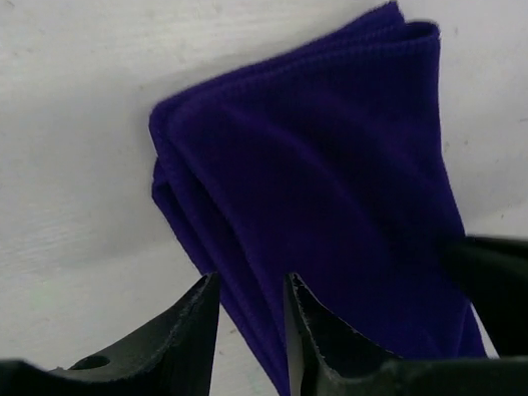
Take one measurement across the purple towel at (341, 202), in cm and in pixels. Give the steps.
True span ~ 15.8 cm
Opposite edges: (181, 243), (446, 176)
Span in pixels = sqrt((446 - 181)**2 + (243 - 176)**2) = 273 px
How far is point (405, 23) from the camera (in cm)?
20.3
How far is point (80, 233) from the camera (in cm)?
18.6
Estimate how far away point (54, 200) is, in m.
0.178
